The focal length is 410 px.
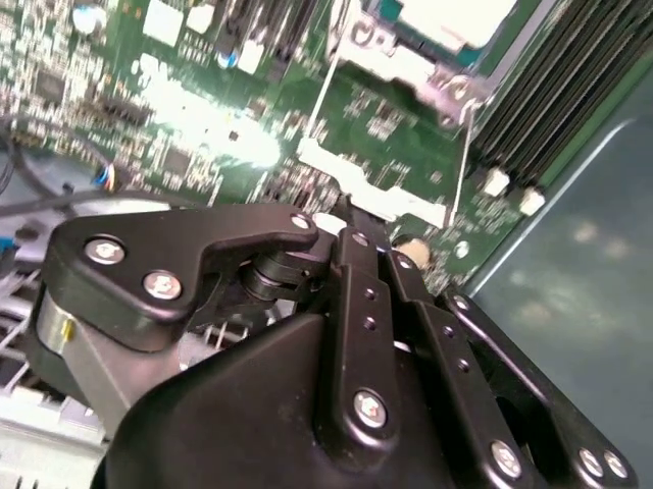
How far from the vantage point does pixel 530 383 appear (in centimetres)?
9.6

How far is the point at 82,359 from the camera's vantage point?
0.07 meters

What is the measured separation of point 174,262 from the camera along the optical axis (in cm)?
7.7

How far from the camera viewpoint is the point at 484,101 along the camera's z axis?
17.2 cm

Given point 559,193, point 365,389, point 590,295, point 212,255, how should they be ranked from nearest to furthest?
point 365,389 < point 212,255 < point 590,295 < point 559,193

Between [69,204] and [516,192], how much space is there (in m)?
0.20

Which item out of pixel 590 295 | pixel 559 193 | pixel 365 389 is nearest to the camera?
pixel 365 389

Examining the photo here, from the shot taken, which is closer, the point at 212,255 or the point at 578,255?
the point at 212,255

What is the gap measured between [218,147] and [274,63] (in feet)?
0.17

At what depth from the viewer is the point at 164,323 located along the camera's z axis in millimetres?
67

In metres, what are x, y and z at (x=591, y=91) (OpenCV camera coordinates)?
(0.113, -0.065, 0.170)

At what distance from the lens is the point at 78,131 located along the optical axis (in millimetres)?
180

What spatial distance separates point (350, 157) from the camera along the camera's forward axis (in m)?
0.19

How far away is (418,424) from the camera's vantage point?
0.242 feet

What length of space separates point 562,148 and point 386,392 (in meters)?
0.16

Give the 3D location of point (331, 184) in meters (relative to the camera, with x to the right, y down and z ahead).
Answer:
(0.003, -0.027, 0.194)

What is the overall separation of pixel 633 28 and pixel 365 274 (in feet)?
0.51

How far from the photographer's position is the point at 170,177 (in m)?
0.19

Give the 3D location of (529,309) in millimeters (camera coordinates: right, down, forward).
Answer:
(91, 30, 179)

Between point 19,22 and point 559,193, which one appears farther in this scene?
point 559,193

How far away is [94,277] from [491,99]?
0.17 meters

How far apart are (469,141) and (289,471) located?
165mm

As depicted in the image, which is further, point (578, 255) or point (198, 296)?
point (578, 255)
